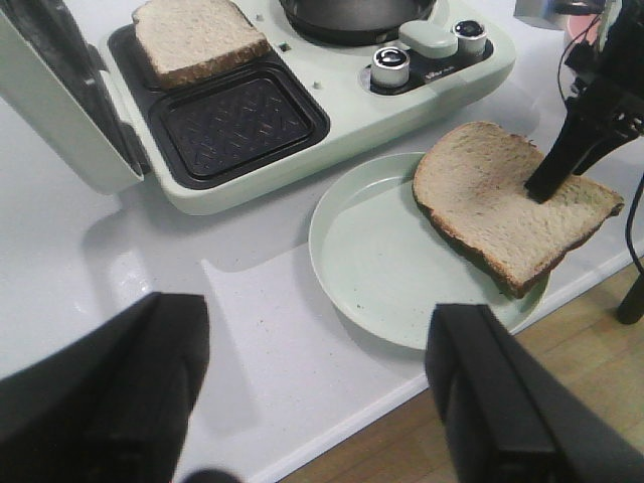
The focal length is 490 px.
Can you tell how far the point at (x=36, y=385) is from the camera? Tell me briefly.
Maybe 7.4 centimetres.

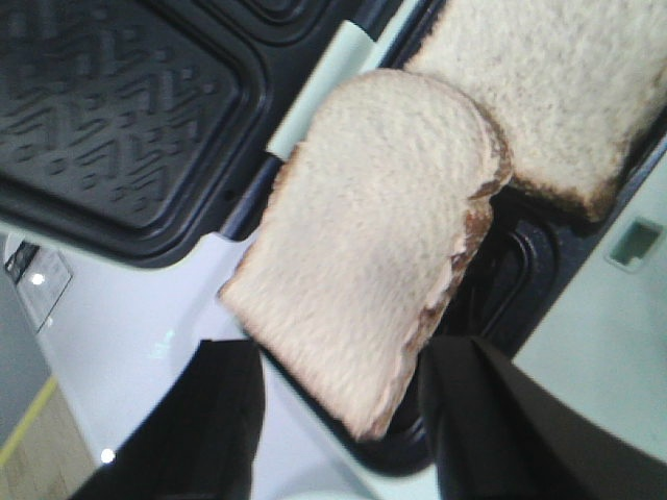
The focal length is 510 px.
Can you tell how far the point at (x=519, y=50) is from the camera? Tell me briefly.
Maybe 21.3 centimetres.

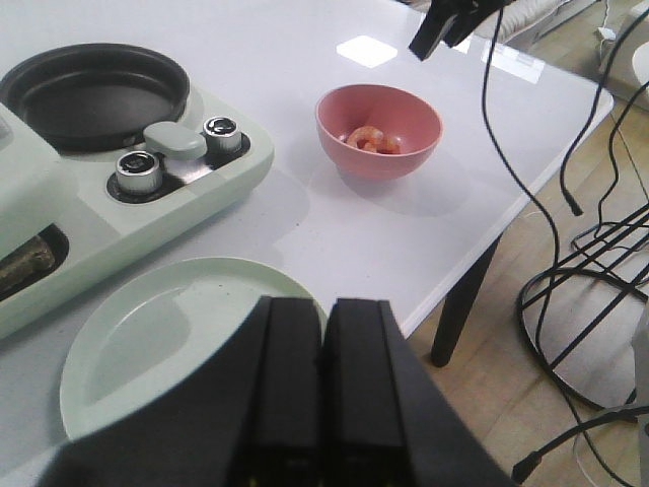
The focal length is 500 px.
Can you tell how far the point at (x=497, y=378) is from the camera? Tell me briefly.
Maybe 129.8 centimetres.

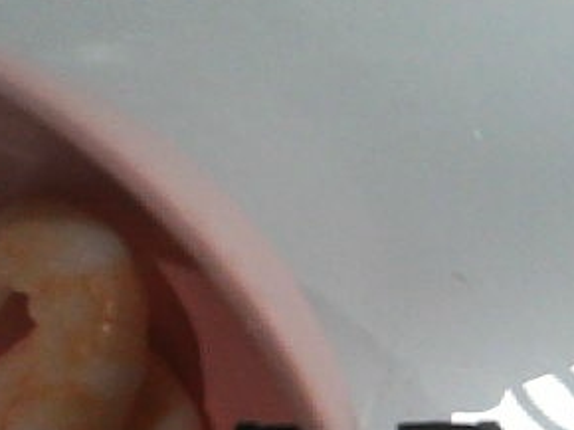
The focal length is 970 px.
Can you tell how far the point at (x=388, y=399) is from the camera? Tell me briefly.
Maybe 17.7 centimetres.

